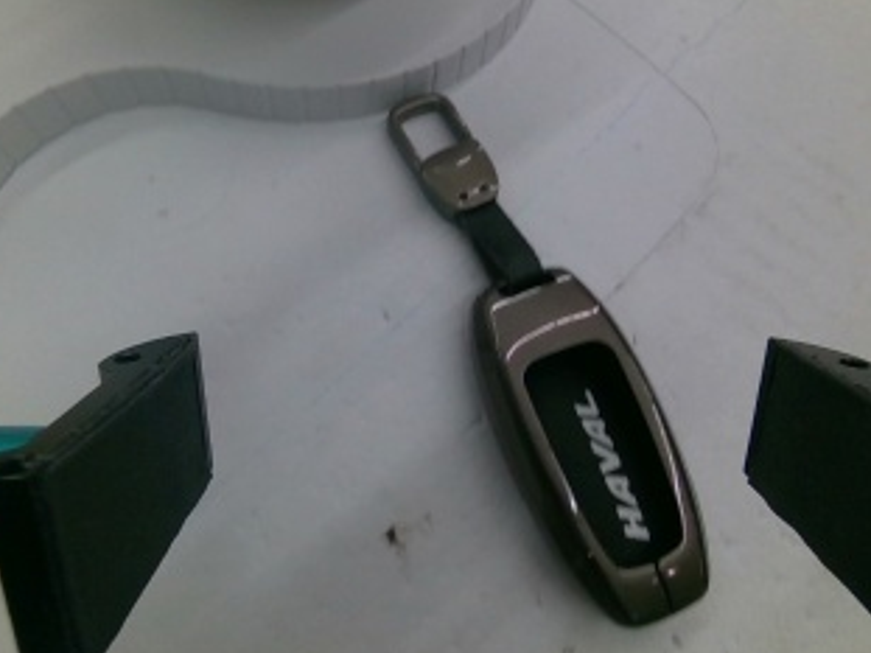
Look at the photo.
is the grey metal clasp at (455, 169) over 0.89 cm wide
yes
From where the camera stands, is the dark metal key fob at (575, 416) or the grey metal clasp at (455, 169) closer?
The dark metal key fob, I think.
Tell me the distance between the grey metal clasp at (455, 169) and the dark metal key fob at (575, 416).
Straight line: 78 mm.
